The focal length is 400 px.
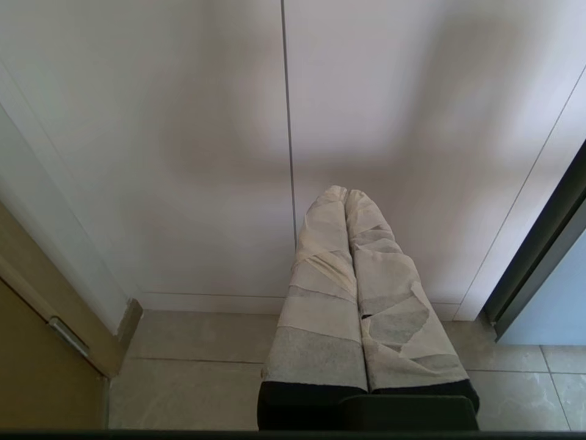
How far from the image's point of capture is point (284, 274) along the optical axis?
1067mm

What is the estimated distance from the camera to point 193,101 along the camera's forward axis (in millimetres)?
684

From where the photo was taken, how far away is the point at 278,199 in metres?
0.858

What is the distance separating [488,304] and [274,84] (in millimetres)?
932

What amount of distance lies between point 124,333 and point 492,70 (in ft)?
3.528

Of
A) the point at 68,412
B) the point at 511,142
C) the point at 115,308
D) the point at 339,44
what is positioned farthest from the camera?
the point at 115,308

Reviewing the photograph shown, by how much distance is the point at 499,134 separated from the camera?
70.2 cm

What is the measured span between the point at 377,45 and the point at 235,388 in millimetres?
922

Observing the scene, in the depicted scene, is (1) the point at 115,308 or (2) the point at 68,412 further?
(1) the point at 115,308

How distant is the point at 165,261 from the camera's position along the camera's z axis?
1.031 meters

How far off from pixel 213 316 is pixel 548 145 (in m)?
0.976

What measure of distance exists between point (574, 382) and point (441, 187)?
765mm

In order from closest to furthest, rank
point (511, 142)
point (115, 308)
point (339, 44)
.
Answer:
1. point (339, 44)
2. point (511, 142)
3. point (115, 308)

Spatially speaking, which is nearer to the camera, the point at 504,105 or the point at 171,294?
the point at 504,105

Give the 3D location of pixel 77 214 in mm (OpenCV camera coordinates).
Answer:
(-472, -11, 895)

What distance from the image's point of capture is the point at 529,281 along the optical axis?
953mm

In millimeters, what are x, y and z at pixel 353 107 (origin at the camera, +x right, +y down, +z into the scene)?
(100, -191, 681)

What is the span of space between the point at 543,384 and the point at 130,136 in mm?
1216

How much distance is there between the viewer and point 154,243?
0.977 m

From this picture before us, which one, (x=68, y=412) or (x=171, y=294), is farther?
(x=171, y=294)

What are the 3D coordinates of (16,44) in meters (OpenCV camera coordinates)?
(-0.409, -0.259, 0.611)

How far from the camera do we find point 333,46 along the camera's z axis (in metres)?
0.604

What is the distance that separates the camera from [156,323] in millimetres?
1212
